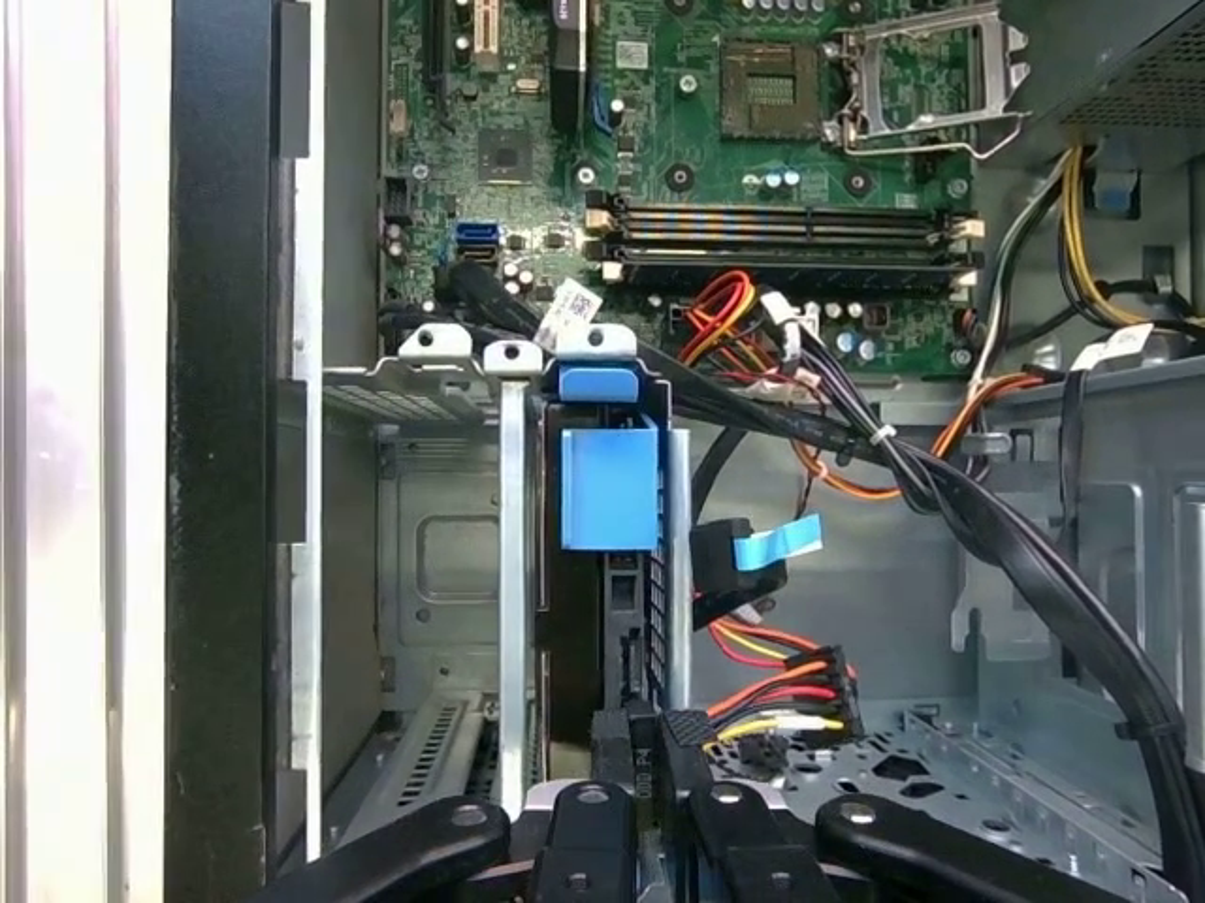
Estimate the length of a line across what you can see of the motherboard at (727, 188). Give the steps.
Real span ≈ 24.2 cm
Opposite edges: (383, 188), (970, 188)
Apparent span = 970 − 383 = 587 px
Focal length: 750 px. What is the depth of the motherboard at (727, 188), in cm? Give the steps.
Distance = focal length × real span / apparent span = 750 × 24.2 / 587 = 30.9 cm
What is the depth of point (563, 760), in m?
0.163
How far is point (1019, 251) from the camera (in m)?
0.311
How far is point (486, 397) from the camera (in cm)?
20.9
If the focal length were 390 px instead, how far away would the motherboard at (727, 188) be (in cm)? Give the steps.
Distance = focal length × real span / apparent span = 390 × 24.2 / 587 = 16.1 cm
